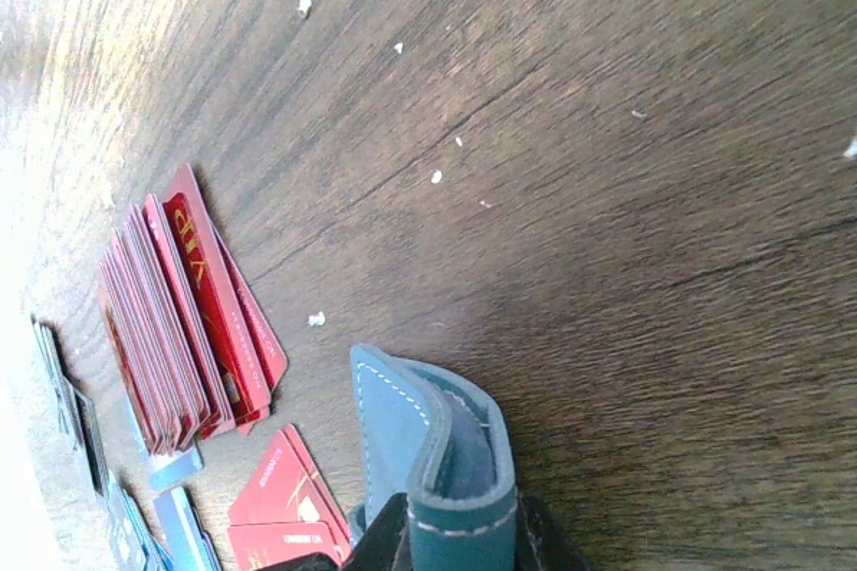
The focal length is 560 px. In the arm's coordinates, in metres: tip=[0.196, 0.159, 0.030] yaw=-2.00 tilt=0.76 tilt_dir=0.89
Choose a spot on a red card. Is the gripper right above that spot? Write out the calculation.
Red card: at (260, 544)
Where the gripper would land: (543, 478)
Offset right in the image ~ -0.126 m
Offset up in the image ~ -0.078 m
Image right, in the arm's axes = (cos(yaw), sin(yaw)) = (cos(-2.00), sin(-2.00)) = (-0.416, -0.909)
Image up, in the arm's axes = (-sin(yaw), cos(yaw)) = (0.909, -0.416)
Move = offset right * image right + offset up * image up = -0.126 * (-0.416, -0.909) + (-0.078) * (0.909, -0.416) = (-0.018, 0.147) m
Goal = tip + move = (0.196, 0.159) + (-0.018, 0.147) = (0.178, 0.306) m
Distance to move = sqrt((-0.018)**2 + 0.147**2) = 0.148 m
Lined up (within 0.02 m)? 0.148 >= 0.02, so no
